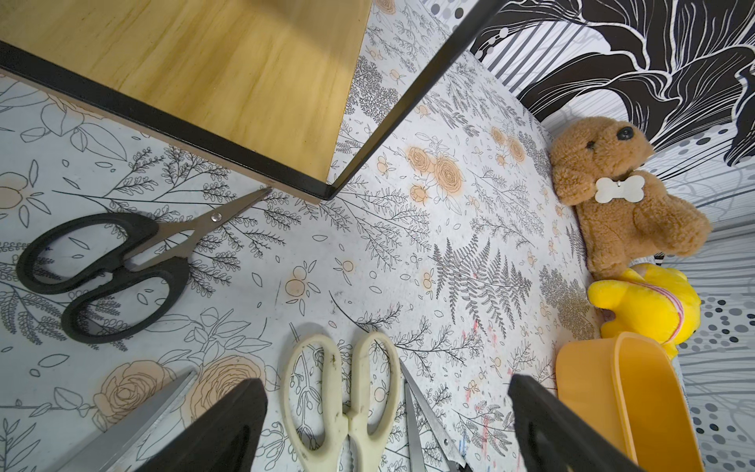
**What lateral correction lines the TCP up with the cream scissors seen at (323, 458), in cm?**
Left by 3.3 centimeters

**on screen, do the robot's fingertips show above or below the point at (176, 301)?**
Below

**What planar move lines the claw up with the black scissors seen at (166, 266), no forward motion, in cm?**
Left by 11.5 centimeters, up by 1.1 centimeters

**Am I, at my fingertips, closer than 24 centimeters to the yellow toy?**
No

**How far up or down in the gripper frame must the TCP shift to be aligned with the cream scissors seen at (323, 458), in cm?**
Down by 8.6 centimeters

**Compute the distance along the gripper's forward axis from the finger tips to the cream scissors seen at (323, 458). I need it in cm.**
Roughly 2.0 centimeters

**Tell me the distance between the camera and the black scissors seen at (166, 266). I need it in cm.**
Roughly 14.2 centimeters

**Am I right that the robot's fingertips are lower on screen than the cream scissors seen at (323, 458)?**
No

